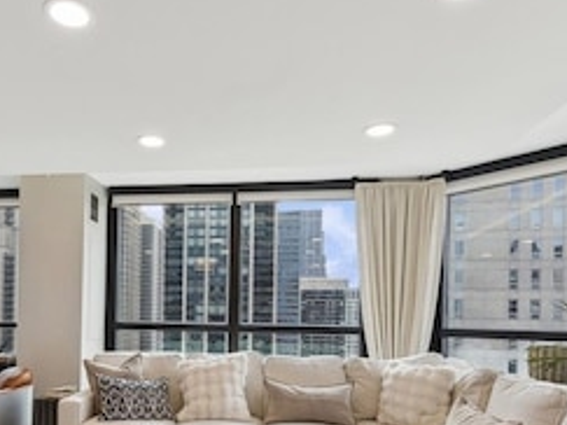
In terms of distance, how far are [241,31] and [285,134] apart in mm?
1198

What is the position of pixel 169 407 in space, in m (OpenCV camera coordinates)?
(-0.80, 1.35, 3.29)

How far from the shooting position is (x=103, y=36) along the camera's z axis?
6.67 ft

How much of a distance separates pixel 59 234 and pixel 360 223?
2.45 m

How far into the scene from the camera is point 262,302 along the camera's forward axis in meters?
4.54

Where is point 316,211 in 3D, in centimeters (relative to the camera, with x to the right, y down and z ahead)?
(22, 5, 472)

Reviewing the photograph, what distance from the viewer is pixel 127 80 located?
2421 mm

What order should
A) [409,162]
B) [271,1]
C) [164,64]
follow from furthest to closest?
1. [409,162]
2. [164,64]
3. [271,1]

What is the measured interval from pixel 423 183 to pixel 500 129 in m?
1.12

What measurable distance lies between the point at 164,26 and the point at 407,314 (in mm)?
3051

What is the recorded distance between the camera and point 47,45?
206 cm

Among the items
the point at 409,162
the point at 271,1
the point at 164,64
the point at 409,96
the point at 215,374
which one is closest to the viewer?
the point at 271,1

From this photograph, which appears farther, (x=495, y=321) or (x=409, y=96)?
(x=495, y=321)

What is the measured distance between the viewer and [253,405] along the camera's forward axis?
3.49 m

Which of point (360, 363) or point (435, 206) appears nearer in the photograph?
point (360, 363)

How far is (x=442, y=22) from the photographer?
2125 mm

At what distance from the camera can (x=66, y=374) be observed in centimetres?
378

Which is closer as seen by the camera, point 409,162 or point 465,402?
point 465,402

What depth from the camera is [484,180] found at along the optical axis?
14.2 feet

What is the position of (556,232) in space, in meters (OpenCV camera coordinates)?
(1.81, 0.21, 4.01)

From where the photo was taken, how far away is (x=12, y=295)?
4.69 metres

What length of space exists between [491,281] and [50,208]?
348 cm

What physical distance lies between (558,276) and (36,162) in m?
3.76
